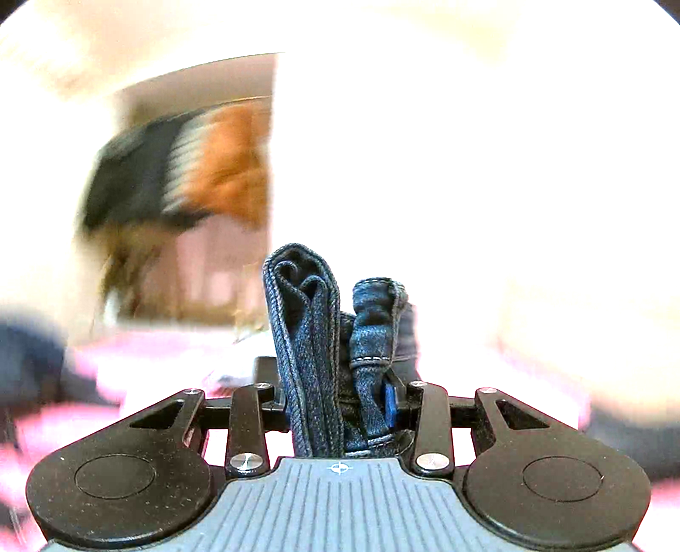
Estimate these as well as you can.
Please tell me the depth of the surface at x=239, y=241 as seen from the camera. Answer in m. 1.71 m
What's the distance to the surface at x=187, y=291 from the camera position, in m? 1.75 m
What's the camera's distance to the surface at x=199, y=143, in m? 1.42 m
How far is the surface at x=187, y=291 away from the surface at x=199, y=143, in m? 0.86 m
